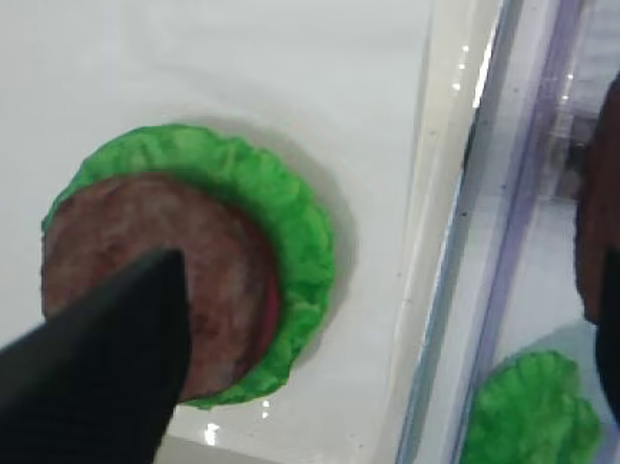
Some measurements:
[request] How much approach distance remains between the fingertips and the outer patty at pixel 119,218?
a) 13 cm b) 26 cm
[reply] a) 13 cm
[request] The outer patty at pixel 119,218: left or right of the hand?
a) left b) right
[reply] a) left
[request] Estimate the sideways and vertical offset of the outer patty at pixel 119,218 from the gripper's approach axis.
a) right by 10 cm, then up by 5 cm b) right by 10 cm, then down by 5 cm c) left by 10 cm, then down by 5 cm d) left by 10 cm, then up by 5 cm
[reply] c) left by 10 cm, then down by 5 cm
